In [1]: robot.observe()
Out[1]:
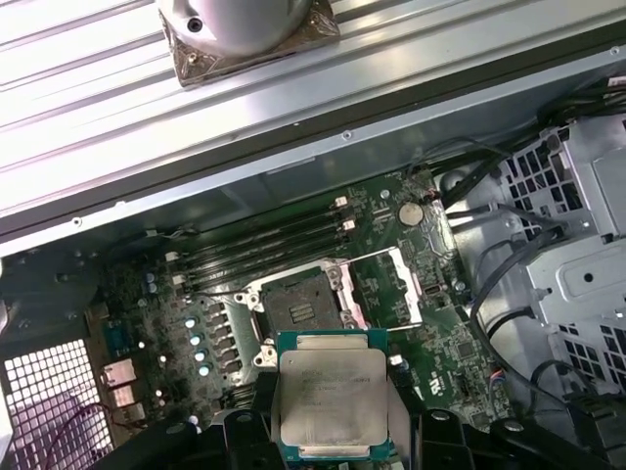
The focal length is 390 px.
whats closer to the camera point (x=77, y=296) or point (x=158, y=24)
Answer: Point (x=77, y=296) is in front.
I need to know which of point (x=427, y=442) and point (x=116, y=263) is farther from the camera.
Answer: Point (x=116, y=263) is farther.
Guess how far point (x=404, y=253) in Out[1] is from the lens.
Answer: Point (x=404, y=253) in Out[1] sits about 33.1 cm away.
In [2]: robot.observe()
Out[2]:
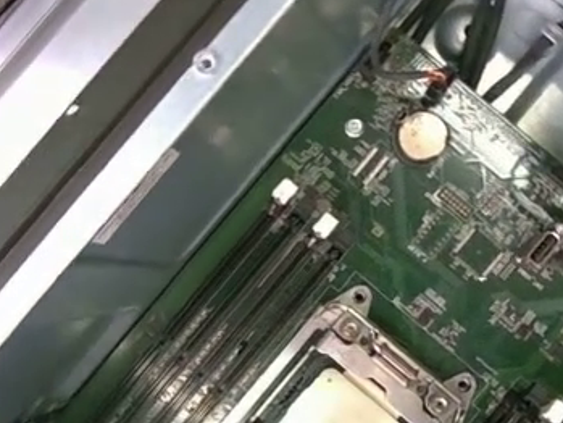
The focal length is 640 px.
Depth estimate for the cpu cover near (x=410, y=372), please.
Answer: 24.9 cm.
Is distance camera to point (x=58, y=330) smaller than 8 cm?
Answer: No
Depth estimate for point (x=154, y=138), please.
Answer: Approximately 11.8 cm.
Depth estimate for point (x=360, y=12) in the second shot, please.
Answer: The depth is 22.0 cm.
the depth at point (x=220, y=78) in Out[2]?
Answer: 11.9 cm, roughly.
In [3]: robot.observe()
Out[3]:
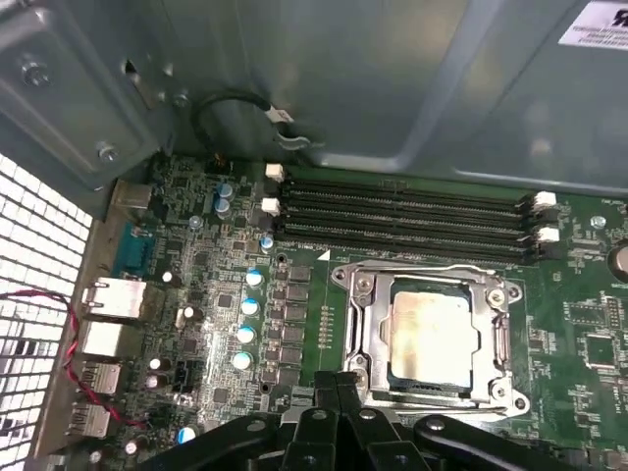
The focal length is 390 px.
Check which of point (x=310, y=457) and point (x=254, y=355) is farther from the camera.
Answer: Point (x=254, y=355) is further.
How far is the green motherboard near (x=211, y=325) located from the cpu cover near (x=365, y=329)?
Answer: Roughly 7.8 cm in a straight line.
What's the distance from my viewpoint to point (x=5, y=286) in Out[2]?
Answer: 11.6 cm.
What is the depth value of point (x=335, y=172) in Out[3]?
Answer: About 22.6 cm.
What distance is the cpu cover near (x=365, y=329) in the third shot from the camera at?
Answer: 19.5 cm or so.
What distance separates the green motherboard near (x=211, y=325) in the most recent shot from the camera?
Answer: About 19.9 cm from the camera.
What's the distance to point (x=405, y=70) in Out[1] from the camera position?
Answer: Point (x=405, y=70) in Out[1] sits about 36.1 cm away.
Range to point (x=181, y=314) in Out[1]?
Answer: Looks like 33.1 cm.
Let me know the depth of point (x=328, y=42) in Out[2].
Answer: I'd estimate 21.2 cm.
